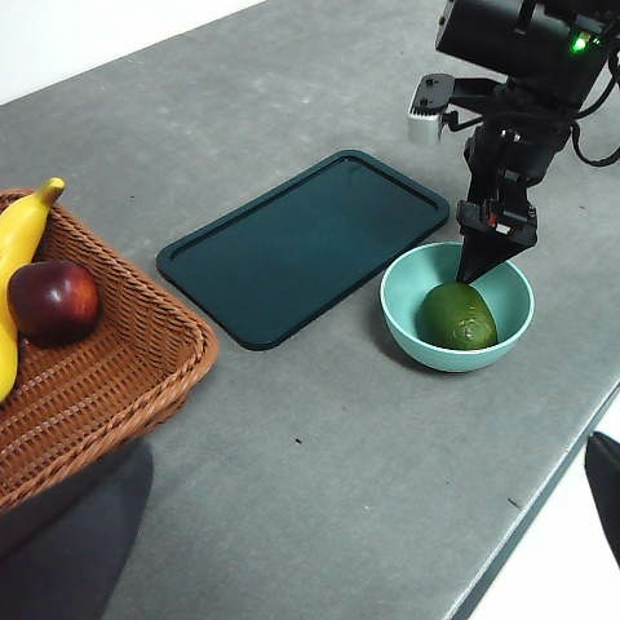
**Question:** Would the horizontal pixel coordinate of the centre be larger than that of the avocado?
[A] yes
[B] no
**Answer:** [B] no

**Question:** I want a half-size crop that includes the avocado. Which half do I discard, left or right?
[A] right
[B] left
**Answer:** [B] left

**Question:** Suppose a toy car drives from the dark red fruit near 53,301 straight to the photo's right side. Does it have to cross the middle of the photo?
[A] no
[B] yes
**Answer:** [B] yes

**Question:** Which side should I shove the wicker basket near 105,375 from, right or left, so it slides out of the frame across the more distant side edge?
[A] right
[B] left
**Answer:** [B] left

